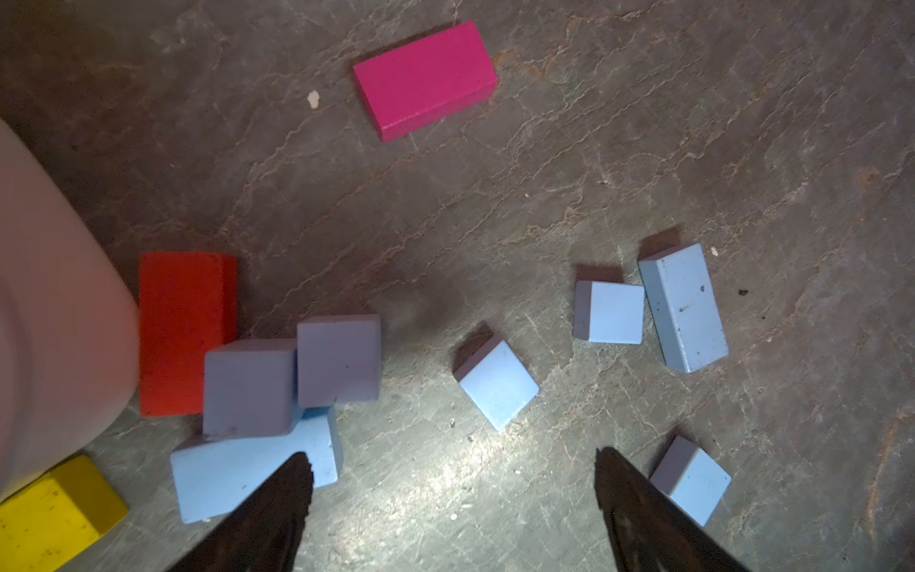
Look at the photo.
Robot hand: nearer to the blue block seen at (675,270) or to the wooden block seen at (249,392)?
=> the wooden block
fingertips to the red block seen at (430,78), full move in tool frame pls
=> 1.0 cm left / 10.0 cm up / 10.6 cm forward
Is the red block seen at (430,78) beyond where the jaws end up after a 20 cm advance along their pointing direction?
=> no
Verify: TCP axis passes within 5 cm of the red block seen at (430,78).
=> no
